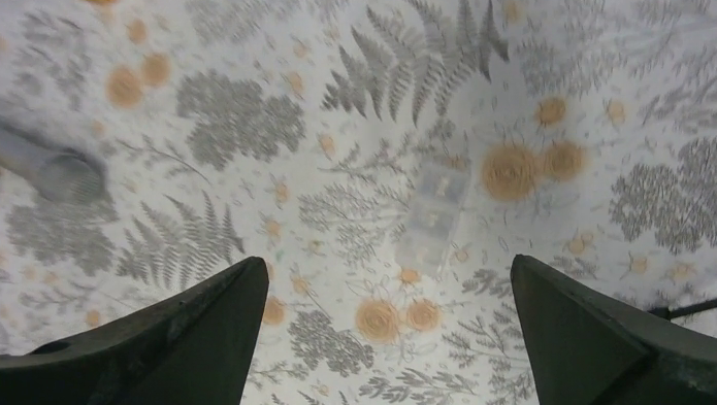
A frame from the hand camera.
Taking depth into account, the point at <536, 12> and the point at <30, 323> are 61.5 centimetres apart.
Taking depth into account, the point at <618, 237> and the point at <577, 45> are 14.8 centimetres apart.
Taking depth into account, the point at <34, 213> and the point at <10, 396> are 54.5 centimetres apart.
